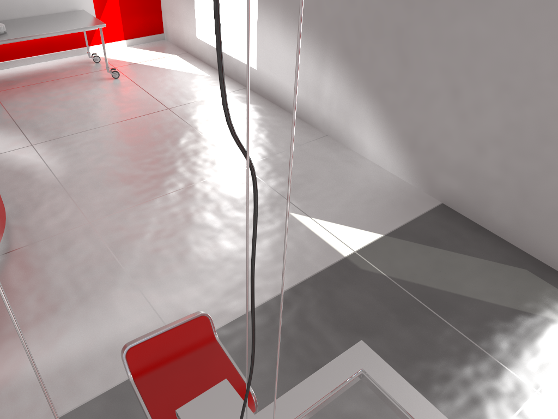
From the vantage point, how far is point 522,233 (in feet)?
12.4

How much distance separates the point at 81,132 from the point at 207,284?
2.62 metres

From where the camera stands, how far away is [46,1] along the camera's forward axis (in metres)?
5.94

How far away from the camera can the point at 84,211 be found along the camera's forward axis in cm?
399

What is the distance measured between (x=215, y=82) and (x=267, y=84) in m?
0.85

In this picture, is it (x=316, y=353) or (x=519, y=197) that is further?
(x=519, y=197)

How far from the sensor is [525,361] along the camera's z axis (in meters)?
2.99

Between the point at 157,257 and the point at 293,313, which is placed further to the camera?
the point at 157,257

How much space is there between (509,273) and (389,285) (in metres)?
0.94

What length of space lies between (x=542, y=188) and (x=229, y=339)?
2483 mm

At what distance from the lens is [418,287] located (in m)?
3.45

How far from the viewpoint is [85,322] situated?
3.08m

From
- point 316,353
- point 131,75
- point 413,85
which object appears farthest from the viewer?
point 131,75

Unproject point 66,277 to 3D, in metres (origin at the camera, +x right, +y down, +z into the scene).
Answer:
(-1.49, 0.48, 3.38)

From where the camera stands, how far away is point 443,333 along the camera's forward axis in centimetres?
313

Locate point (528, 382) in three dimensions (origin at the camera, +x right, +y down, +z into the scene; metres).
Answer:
(1.48, 1.03, 2.87)

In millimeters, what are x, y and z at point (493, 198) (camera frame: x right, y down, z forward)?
(1719, -90, 3873)

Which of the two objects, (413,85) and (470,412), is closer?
(470,412)

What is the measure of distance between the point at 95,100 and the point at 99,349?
11.9ft

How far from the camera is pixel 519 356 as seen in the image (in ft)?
9.89

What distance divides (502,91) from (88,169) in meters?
3.57

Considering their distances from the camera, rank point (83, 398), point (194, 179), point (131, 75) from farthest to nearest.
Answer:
point (131, 75)
point (194, 179)
point (83, 398)

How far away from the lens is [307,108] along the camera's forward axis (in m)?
5.33
